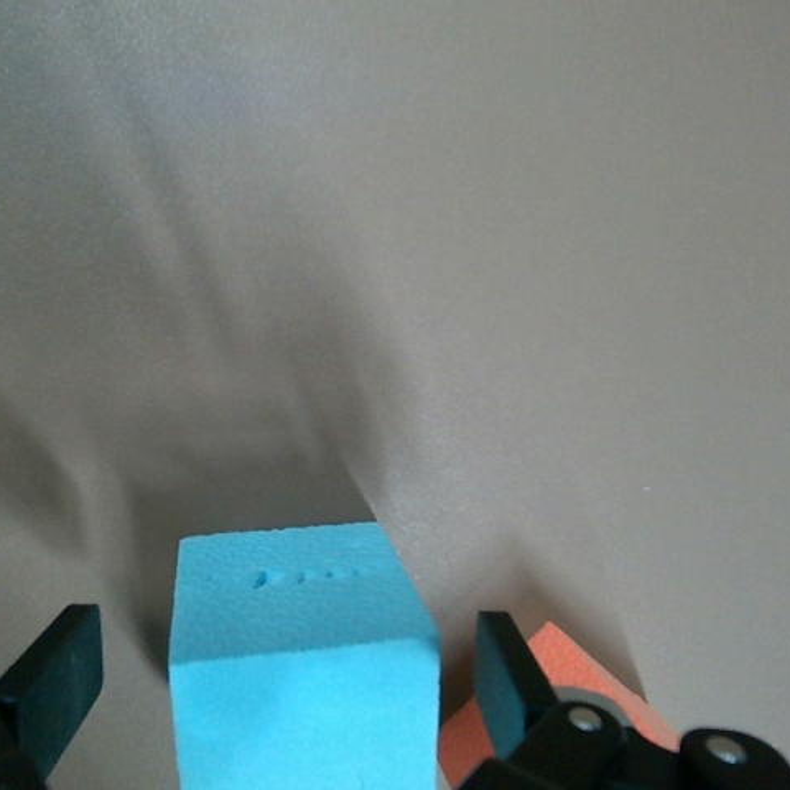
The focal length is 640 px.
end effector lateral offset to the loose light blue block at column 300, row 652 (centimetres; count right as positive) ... 0.4
